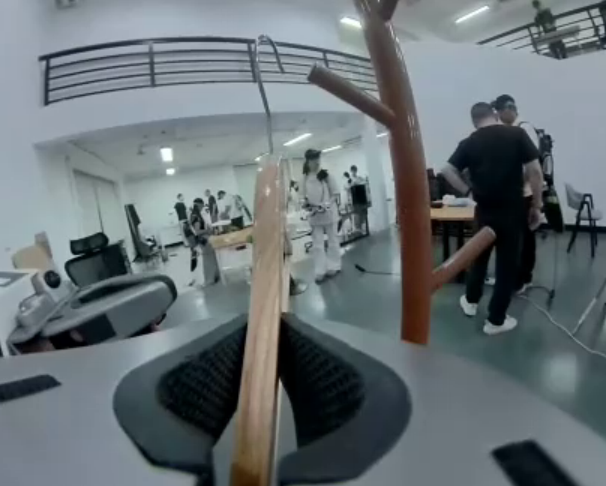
So how far away from us is pixel column 84, row 75 in this picture? In m, please. Roughly is fine. Use a full sentence. Answer: The z-distance from the camera to pixel column 84, row 75 is 1.8 m.
I'd like to know the distance between pixel column 60, row 221 and pixel column 327, row 41. In m, please. Roughly is fine. Use a full sentence. Answer: The real-world distance between pixel column 60, row 221 and pixel column 327, row 41 is approximately 6.2 m.
How far off is pixel column 354, row 308 from whoever took this picture? In m, please. Roughly is fine. Use a full sentence. Answer: The range from the camera to pixel column 354, row 308 is 2.5 m.
If you stretched a string from pixel column 276, row 29 straight to pixel column 354, row 308, how long would it be? In m, please. Roughly is fine. Use a full sentence. Answer: Pixel column 276, row 29 and pixel column 354, row 308 are 4.9 m apart.
Does pixel column 197, row 14 or pixel column 327, row 41 sit farther from the camera? Use a full sentence. Answer: Of pixel column 197, row 14 and pixel column 327, row 41, the more remote from the camera is pixel column 327, row 41.
